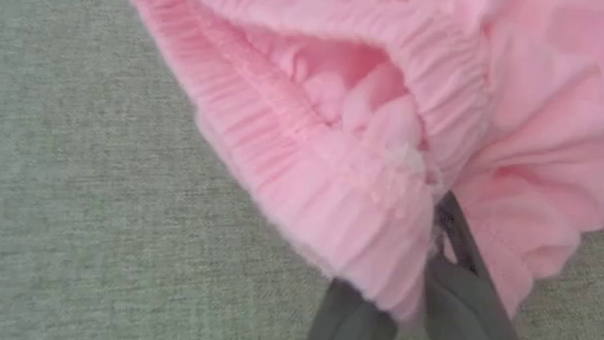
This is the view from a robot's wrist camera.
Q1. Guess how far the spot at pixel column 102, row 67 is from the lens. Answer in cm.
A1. 15.9cm

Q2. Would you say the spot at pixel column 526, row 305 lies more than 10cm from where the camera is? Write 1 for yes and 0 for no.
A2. 1

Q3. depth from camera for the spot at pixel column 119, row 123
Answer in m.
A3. 0.150m

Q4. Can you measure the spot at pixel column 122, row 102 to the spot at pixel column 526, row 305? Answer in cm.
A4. 12.6cm

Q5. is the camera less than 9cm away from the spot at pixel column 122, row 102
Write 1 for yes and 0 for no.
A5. 0

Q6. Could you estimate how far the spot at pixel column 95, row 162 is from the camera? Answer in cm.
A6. 14.5cm

